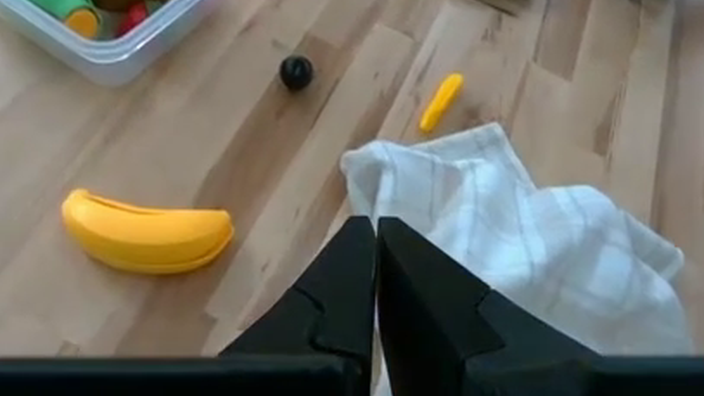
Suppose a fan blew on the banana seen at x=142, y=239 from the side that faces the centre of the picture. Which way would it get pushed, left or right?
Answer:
left
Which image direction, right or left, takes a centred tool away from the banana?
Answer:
right
